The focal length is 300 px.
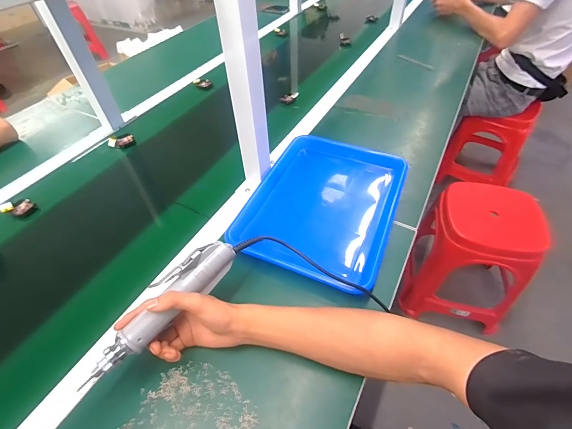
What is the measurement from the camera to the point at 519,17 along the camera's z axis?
1035 mm

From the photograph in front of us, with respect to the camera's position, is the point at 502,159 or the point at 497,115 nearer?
the point at 497,115

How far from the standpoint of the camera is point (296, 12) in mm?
1318

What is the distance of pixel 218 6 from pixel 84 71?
44.0cm

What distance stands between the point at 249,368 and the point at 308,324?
0.096 m

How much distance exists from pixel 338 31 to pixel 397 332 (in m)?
2.672

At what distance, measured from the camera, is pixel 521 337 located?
1751mm

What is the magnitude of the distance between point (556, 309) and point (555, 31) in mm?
1398

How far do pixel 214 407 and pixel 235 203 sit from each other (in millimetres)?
345

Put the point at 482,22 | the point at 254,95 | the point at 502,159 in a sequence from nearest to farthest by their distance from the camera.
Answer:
the point at 254,95, the point at 482,22, the point at 502,159

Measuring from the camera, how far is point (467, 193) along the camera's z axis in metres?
1.002

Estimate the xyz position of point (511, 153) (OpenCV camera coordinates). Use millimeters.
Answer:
(1150, -312, 1555)

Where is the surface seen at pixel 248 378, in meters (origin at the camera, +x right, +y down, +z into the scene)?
(-0.047, 0.206, 0.381)

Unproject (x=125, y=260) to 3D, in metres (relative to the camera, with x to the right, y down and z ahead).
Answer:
(-0.460, 0.133, 0.874)

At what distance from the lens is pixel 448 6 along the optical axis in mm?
1232

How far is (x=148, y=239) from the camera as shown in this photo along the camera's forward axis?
3.110 ft

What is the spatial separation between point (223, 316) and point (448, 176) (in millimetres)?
1593

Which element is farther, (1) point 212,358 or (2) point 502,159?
(2) point 502,159

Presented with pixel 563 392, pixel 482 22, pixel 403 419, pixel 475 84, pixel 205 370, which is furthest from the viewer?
pixel 475 84

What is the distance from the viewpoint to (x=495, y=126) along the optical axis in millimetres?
1431

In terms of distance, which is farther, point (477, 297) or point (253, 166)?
point (477, 297)

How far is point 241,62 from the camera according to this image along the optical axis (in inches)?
17.26

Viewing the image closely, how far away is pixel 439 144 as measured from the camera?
27.80 inches
